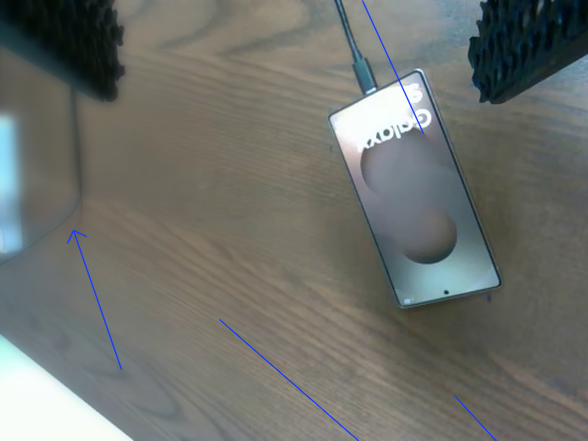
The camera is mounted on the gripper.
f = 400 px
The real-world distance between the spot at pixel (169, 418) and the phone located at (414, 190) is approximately 436 mm.
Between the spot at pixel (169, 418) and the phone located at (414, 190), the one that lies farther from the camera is the spot at pixel (169, 418).
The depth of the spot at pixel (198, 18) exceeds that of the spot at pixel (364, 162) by 58 mm.
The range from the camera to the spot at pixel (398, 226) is 301 mm.
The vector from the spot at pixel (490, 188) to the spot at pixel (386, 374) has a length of 176 mm.
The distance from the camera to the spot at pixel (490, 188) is 273 mm.
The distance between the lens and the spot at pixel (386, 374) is 341 mm.
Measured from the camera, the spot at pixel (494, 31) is 85 mm away.
